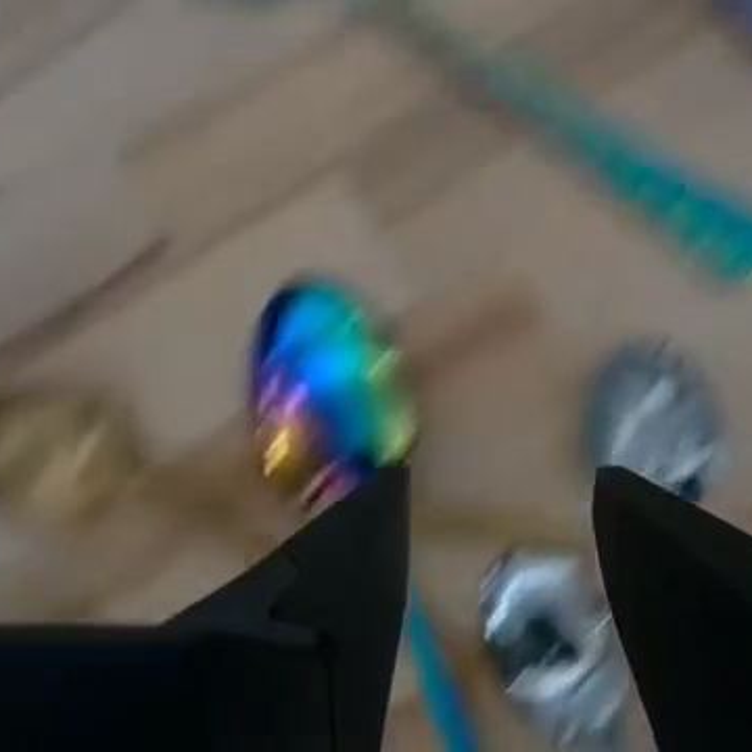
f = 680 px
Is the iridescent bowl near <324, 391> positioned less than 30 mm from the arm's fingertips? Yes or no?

No.

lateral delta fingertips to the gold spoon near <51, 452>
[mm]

Left 114 mm.

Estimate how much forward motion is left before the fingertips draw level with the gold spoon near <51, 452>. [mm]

Approximately 61 mm.

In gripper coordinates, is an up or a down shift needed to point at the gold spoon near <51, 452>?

Down.

